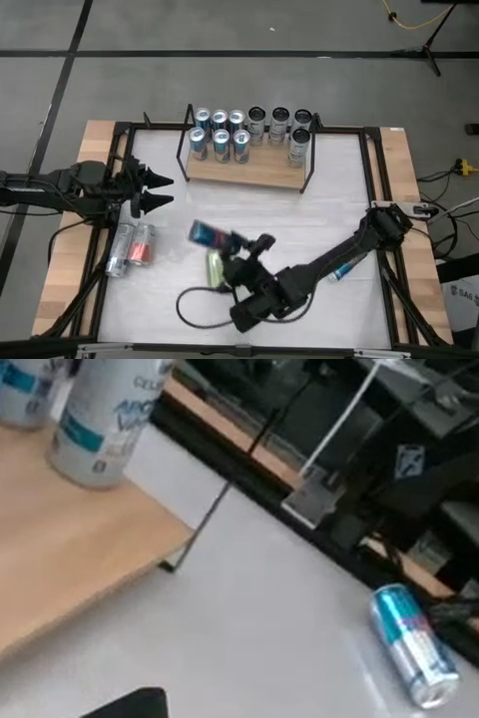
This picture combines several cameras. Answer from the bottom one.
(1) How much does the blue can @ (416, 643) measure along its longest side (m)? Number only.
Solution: 0.143
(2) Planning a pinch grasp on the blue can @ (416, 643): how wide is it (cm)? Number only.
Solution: 5.2
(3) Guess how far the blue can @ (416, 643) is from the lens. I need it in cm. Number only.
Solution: 64.4
